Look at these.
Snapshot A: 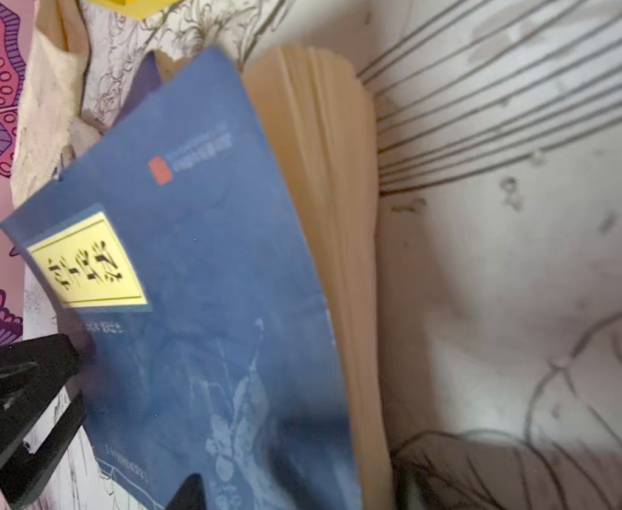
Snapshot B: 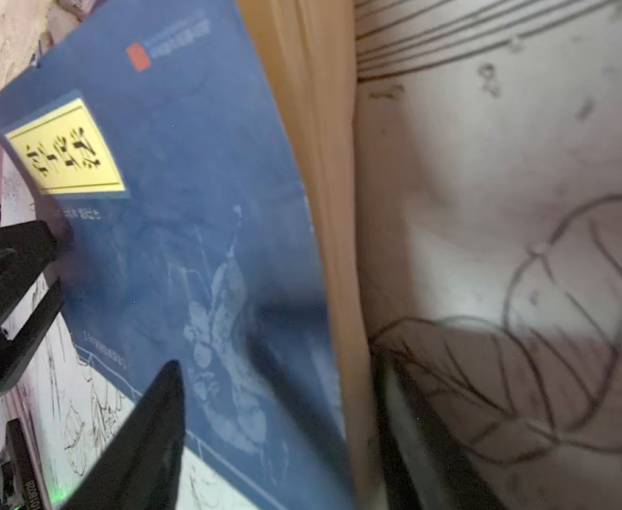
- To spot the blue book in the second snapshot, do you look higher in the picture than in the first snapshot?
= yes
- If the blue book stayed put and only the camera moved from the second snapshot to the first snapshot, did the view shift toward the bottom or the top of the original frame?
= the top
